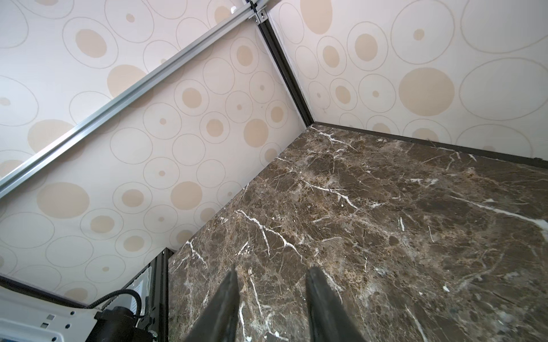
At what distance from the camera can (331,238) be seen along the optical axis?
0.396 metres

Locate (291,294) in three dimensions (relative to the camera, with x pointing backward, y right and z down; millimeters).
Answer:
(-362, 34, 223)

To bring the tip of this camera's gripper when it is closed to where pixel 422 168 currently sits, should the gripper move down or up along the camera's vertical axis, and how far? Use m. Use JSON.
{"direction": "up", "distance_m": 0.049}

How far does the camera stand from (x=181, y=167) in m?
0.660

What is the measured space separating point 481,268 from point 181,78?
75.6 centimetres

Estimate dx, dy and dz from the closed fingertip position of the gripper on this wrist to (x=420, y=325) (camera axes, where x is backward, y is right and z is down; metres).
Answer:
(-0.156, 0.193, 0.141)

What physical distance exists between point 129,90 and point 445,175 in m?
0.759

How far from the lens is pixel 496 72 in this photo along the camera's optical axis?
0.303m

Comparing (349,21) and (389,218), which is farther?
(349,21)

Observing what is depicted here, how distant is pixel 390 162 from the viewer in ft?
1.474

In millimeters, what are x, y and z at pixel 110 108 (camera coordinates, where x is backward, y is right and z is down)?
(-512, -436, -149)

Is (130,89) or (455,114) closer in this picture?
(455,114)

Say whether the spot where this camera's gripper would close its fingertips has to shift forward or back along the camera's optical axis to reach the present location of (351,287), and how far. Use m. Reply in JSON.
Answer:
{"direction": "forward", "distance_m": 0.225}

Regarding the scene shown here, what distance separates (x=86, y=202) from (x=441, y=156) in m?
0.918

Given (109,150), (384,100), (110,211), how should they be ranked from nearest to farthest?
1. (384,100)
2. (109,150)
3. (110,211)

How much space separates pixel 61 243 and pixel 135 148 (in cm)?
33.3

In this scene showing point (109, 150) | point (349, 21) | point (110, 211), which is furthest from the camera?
point (110, 211)

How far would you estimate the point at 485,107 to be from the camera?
1.117 feet

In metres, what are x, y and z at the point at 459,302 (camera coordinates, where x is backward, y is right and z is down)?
(-0.246, 0.239, 0.162)

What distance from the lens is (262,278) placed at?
1.373 feet

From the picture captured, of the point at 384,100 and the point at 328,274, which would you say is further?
the point at 384,100

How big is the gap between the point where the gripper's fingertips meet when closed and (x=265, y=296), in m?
0.350

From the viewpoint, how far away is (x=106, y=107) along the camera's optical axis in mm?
503

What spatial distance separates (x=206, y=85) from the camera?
0.627 m

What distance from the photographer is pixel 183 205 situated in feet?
2.288

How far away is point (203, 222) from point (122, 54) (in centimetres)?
55.4

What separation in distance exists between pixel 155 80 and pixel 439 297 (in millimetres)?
736
